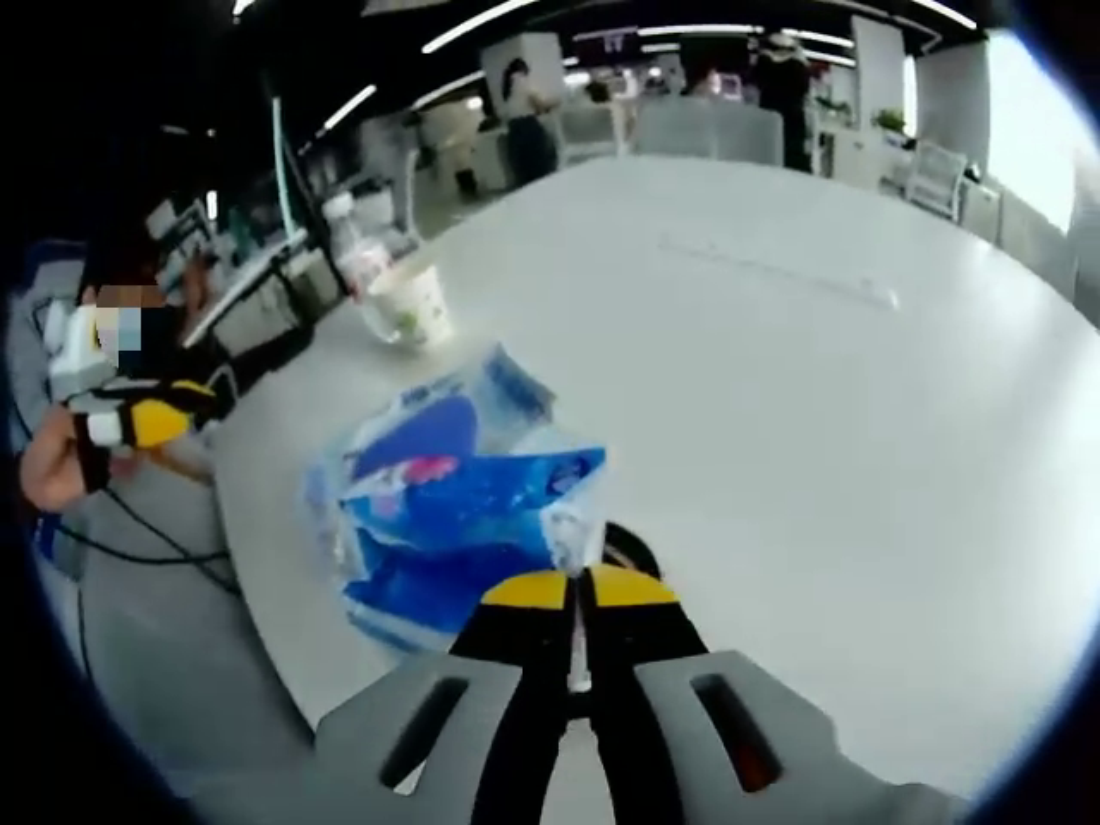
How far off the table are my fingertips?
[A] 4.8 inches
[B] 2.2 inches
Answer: B
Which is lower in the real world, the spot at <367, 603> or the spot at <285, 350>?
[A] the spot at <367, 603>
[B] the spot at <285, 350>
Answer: B
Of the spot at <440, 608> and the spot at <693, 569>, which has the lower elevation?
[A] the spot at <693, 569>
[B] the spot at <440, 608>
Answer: A
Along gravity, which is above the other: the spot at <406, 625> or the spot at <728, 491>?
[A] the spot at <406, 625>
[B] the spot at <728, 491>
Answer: A
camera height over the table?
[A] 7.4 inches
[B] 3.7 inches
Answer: A
